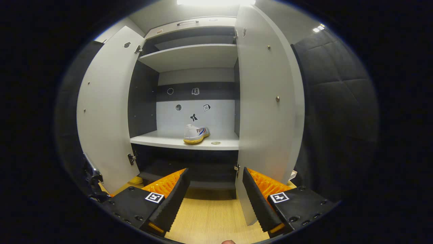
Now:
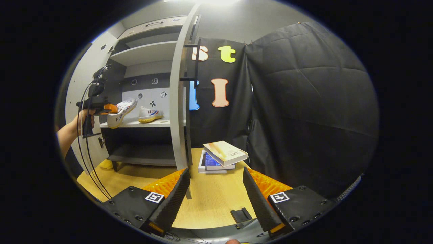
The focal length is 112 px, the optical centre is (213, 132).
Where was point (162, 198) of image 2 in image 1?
on the gripper
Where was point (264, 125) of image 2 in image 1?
[307, 141]
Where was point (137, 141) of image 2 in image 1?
[174, 158]
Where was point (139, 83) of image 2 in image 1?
[176, 92]
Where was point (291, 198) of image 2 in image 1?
on the gripper
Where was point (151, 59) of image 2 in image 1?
[189, 65]
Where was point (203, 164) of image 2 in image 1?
hidden
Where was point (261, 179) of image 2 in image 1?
on the gripper
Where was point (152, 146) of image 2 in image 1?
[193, 165]
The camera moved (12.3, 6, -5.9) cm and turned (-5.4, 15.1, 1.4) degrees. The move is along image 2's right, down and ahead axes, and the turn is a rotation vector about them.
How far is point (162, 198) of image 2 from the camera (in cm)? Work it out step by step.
In image 1: it moves with the camera, so can't triangulate
Depth by eye ~ 6.9 cm
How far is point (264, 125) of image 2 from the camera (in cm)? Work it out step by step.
In image 1: (307, 141)
Lens distortion: too large to triangulate
Depth by eye ~ 91.9 cm
